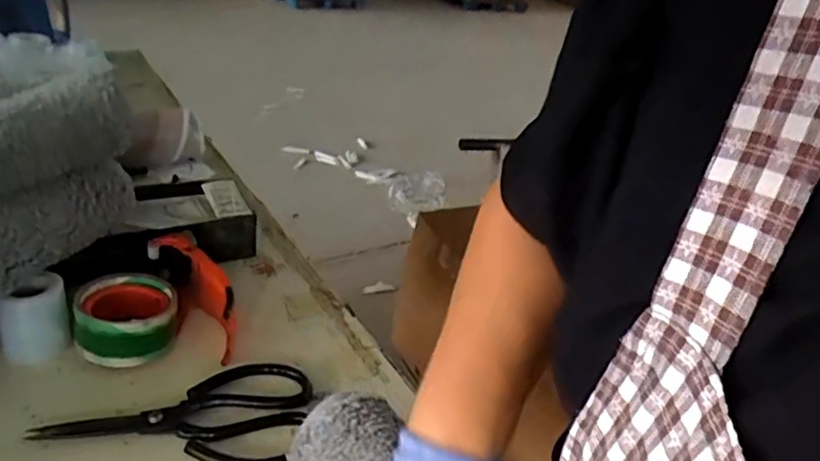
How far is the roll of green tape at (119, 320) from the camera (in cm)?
56.3
